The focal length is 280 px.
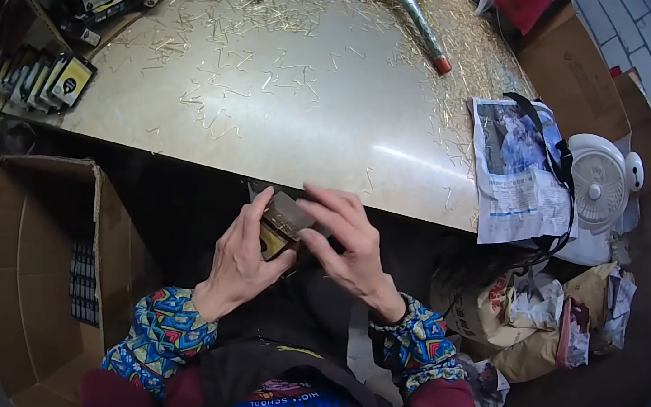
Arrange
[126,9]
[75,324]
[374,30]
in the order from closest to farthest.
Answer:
[126,9], [374,30], [75,324]

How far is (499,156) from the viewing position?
0.458 meters

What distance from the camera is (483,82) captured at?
50.0 centimetres

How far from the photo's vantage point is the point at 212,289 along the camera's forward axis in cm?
30.5

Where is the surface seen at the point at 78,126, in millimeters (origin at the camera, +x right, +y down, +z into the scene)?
(-356, -107, 272)

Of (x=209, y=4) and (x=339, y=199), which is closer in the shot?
(x=339, y=199)

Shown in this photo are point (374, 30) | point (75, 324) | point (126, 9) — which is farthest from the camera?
point (75, 324)

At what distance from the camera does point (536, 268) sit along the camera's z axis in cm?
76.3

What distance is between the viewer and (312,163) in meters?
0.370

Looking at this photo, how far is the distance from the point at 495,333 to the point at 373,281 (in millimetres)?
770

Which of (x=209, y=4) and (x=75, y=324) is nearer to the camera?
(x=209, y=4)

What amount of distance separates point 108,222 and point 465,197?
60.8 centimetres

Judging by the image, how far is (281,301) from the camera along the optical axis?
1.716 feet

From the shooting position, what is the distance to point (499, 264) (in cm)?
75.8

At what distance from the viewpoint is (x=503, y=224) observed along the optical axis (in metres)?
0.430

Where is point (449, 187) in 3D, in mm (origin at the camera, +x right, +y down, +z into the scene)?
(208, -25, 434)

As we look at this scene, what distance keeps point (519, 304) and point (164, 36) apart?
4.007ft

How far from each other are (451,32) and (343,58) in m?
0.315

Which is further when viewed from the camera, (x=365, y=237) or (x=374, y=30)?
(x=374, y=30)

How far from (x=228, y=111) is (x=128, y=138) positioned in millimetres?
147

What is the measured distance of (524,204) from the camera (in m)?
0.417

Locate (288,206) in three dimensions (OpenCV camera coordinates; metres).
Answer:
(-0.044, 0.004, 0.328)

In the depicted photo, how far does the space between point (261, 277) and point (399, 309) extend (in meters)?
0.175
